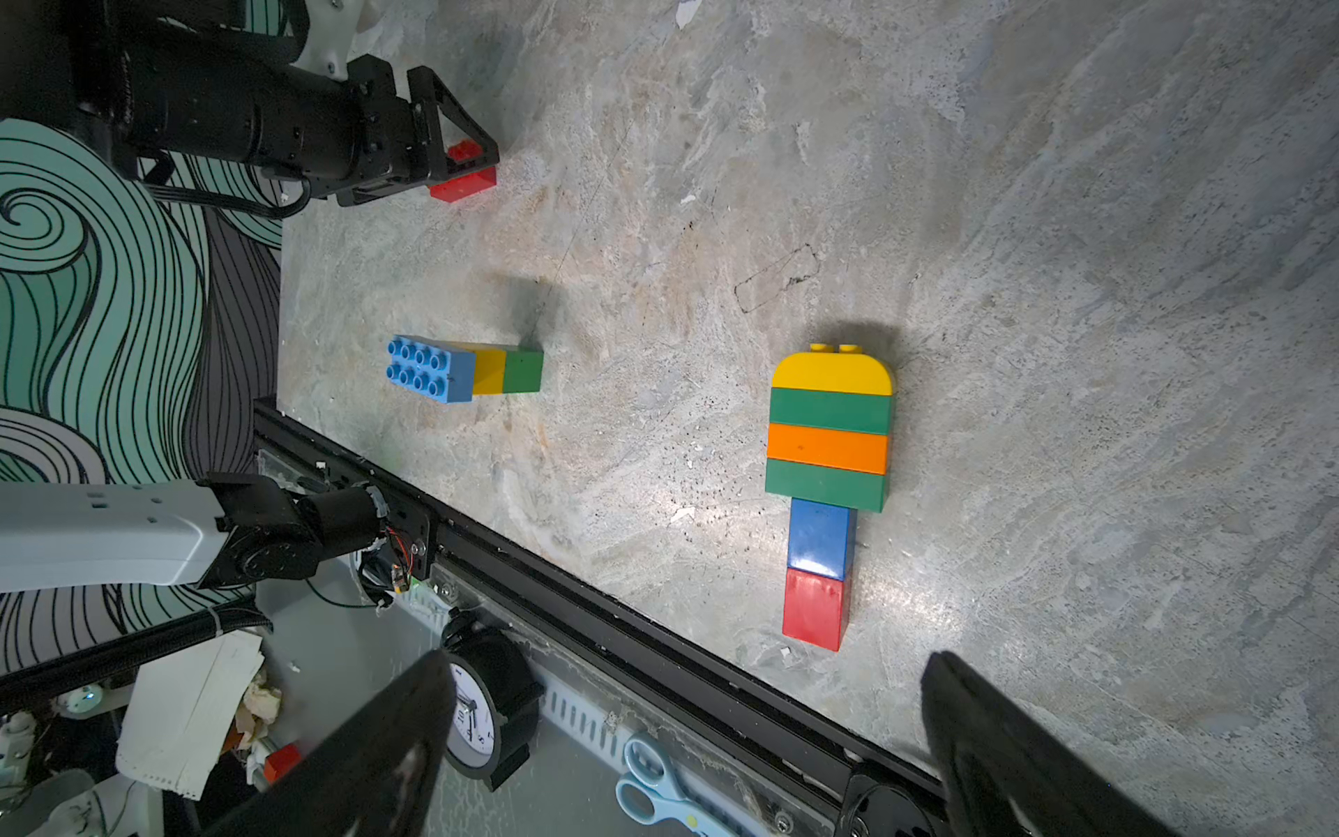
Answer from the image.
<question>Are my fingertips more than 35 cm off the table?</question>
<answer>No.</answer>
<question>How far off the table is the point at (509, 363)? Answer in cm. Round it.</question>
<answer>Around 3 cm.</answer>
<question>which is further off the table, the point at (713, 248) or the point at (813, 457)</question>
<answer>The point at (813, 457).</answer>
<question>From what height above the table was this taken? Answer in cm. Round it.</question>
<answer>Around 29 cm.</answer>
